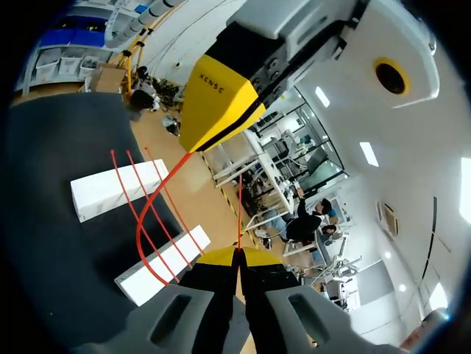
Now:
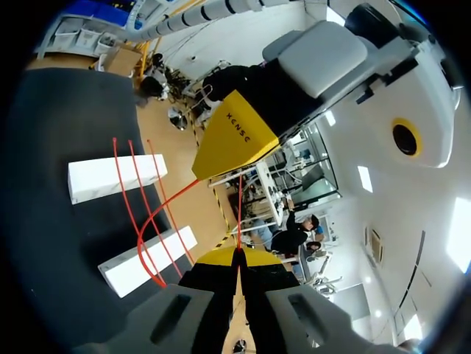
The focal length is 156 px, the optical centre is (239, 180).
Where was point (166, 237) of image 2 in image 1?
[178, 239]
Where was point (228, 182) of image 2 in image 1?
[234, 179]
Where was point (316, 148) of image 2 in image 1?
[315, 132]
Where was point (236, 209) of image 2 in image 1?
[246, 204]
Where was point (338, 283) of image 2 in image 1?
[359, 263]
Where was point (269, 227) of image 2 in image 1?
[282, 217]
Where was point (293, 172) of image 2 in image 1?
[297, 159]
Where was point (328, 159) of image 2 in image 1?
[329, 141]
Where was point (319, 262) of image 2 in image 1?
[336, 244]
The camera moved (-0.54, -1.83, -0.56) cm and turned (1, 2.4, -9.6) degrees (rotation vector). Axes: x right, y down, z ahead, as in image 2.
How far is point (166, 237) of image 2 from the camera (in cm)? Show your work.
Same point in image 1: (178, 239)
Lens distortion: too large to triangulate
Depth: about 34.3 cm
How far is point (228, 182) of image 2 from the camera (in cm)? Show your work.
Same point in image 1: (234, 179)
Lens distortion: small
With the camera's turn undone = (234, 179) rotated by (-1, -2.4, 9.6) degrees = (227, 180)
Parallax in y = 180 - 182 = -2 px, too small to triangulate
Depth: about 257.2 cm
